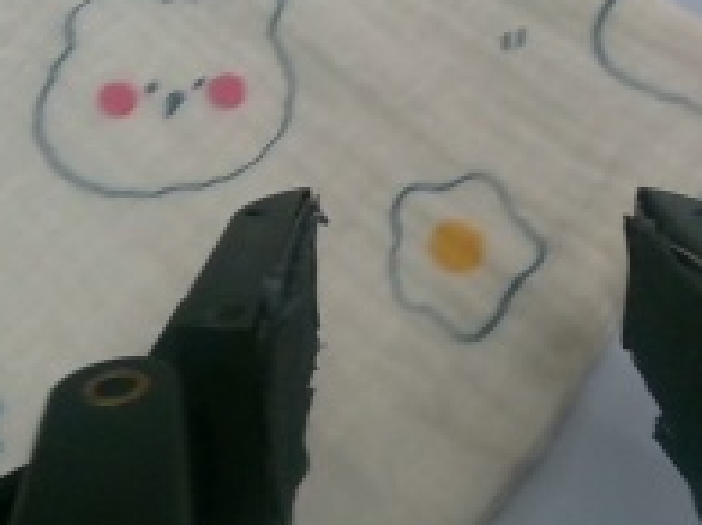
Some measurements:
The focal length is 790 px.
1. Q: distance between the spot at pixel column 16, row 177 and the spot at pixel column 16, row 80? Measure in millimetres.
Approx. 23 millimetres
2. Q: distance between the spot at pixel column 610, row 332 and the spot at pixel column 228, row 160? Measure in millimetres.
Approx. 75 millimetres
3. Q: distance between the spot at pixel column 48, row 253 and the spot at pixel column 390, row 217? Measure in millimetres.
Approx. 61 millimetres
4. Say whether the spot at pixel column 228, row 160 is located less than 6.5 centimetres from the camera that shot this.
Nope
